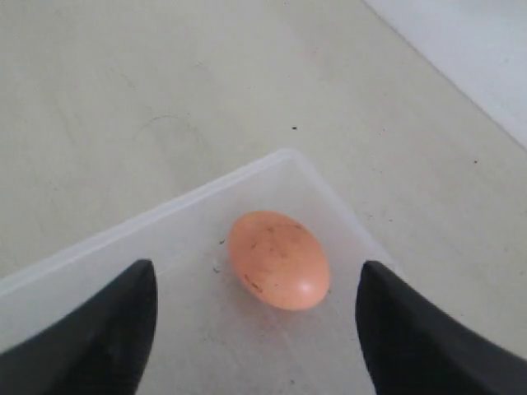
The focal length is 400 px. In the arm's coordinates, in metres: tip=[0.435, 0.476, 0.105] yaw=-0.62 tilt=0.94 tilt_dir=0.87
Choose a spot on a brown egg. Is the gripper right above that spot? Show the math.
Brown egg: pixel (278, 261)
Going straight down, the gripper lands at: (231, 352)
Offset right in the image ≈ 0.018 m
Offset up in the image ≈ 0.035 m
Image right, in the arm's axes = (cos(yaw), sin(yaw)) = (cos(-0.62), sin(-0.62)) = (0.814, -0.581)
Image up, in the arm's axes = (-sin(yaw), cos(yaw)) = (0.581, 0.814)
Move = offset right × image right + offset up × image up = 0.018 × (0.814, -0.581) + 0.035 × (0.581, 0.814) = (0.035, 0.018) m
New position = tip + move = (0.435, 0.476) + (0.035, 0.018) = (0.470, 0.494) m
Distance to move = √(0.035² + 0.018²) = 0.039 m
Lined up (within 0.02 m)? 0.039 ≥ 0.02, so no
